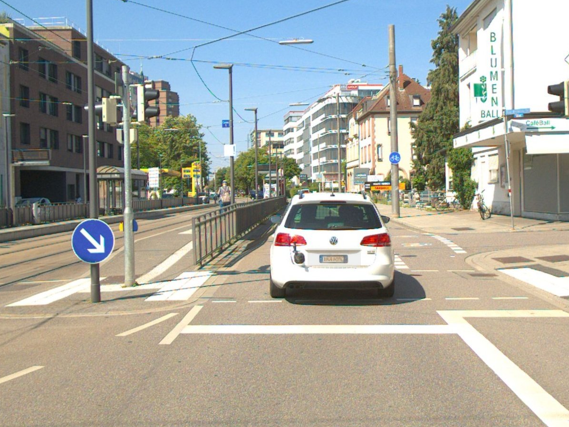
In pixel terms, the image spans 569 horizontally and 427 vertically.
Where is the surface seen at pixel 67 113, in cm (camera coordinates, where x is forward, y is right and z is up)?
(7449, -2077, 913)

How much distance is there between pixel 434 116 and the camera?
64.2 m

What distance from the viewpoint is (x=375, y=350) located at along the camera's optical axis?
7482mm

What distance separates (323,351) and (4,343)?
345 cm

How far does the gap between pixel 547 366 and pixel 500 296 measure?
402cm

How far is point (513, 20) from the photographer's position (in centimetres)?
3369

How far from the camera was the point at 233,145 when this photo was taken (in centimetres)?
2165

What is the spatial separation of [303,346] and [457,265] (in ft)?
27.1

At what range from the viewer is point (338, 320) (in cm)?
914

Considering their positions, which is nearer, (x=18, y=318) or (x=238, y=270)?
(x=18, y=318)

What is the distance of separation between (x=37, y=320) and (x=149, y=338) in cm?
214

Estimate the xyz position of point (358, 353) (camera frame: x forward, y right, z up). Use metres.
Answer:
(7.34, 0.70, -1.27)

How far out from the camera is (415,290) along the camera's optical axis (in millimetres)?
11341

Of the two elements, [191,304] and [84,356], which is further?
[191,304]

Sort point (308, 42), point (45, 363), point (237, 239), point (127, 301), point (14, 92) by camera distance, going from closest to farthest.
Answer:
point (45, 363), point (127, 301), point (237, 239), point (308, 42), point (14, 92)

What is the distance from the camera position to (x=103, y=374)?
670 cm

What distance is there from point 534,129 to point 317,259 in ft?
57.2

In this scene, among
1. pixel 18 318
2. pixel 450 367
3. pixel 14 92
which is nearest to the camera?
pixel 450 367

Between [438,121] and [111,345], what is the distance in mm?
57714

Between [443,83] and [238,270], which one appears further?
[443,83]

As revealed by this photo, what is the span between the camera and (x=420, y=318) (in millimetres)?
9206

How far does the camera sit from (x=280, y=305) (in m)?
10.2

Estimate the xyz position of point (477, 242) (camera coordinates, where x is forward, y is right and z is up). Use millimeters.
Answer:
(19825, 5031, -727)
